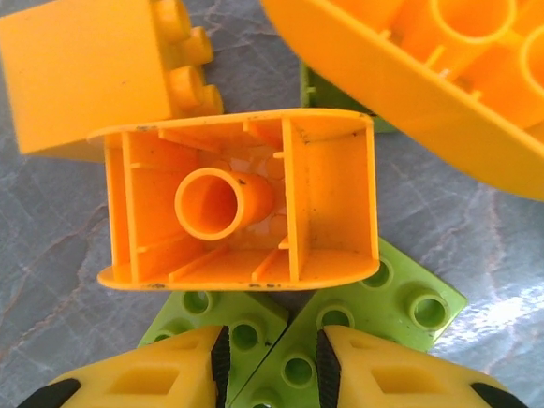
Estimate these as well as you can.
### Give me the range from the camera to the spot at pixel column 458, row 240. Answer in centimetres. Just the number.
10.0

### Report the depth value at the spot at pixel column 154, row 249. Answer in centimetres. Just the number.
7.3

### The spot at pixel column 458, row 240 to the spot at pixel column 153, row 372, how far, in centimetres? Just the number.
8.2

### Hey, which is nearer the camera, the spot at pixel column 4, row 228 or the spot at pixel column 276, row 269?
spot at pixel column 276, row 269

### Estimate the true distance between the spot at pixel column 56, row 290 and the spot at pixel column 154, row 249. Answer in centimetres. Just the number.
7.0

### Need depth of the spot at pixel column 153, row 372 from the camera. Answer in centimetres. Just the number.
6.9

